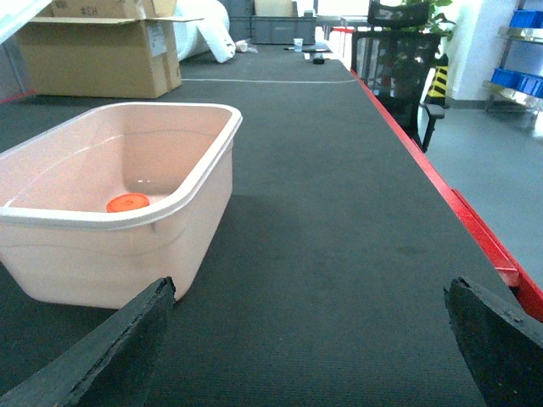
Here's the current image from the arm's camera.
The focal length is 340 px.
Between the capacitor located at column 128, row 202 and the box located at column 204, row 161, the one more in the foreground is the box.
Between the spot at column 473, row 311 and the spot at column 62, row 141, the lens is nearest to the spot at column 473, row 311.
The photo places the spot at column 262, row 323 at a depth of 36.3 centimetres.
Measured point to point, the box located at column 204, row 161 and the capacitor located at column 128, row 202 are 12.2 centimetres apart.
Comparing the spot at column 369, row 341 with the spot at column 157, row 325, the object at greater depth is the spot at column 369, row 341.
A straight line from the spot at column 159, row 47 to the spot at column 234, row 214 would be 91.9 centimetres long.
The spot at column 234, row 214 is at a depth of 54.9 centimetres.
